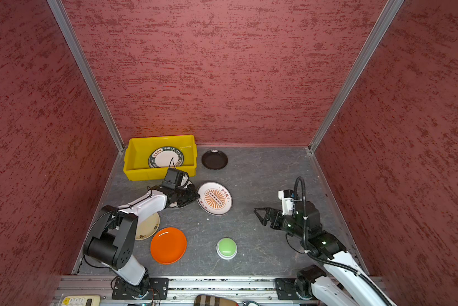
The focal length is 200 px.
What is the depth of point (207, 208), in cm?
90.6
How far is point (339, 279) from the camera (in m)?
0.521
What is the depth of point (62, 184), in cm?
77.6
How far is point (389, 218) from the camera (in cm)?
75.0
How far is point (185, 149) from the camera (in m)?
1.207
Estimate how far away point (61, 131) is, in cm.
77.0
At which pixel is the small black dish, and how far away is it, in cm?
(214, 159), 116.7 cm
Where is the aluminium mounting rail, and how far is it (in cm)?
(184, 288), 76.5 cm
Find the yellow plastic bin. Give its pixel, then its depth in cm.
(137, 167), 113.0 cm
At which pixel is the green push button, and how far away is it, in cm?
(226, 248), 83.2 cm
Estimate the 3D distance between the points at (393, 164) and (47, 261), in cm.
129.3
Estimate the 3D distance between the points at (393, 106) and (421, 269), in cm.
55.8
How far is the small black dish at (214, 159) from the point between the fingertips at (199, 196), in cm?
31.0
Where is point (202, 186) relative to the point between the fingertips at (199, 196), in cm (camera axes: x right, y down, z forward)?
1.7, -4.3, 3.9
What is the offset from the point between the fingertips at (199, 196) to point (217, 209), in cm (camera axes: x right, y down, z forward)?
8.5, 6.1, 0.3
